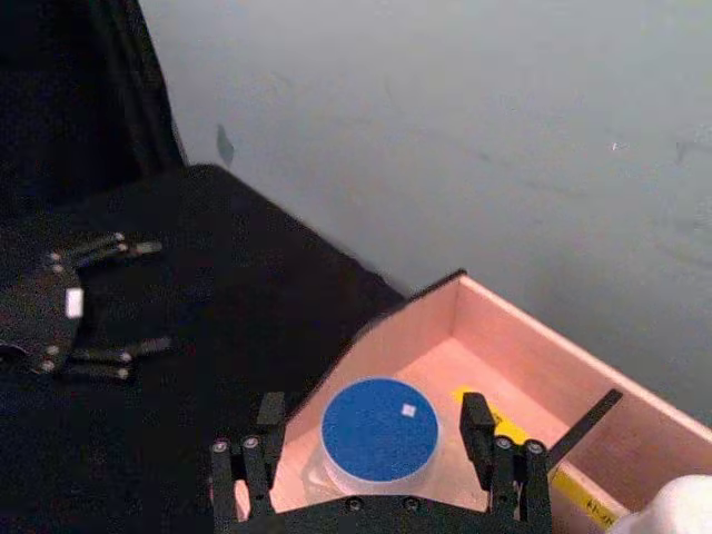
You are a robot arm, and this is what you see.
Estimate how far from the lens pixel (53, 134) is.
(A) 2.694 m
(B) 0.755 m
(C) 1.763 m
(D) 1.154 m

B

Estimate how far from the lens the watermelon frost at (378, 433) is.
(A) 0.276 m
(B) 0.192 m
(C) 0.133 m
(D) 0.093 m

B

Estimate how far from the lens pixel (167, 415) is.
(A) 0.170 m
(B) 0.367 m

B

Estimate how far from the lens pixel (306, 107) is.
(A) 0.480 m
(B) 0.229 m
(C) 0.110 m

A

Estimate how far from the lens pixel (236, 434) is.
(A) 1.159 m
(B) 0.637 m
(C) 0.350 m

C

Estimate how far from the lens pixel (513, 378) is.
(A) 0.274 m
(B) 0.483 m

A

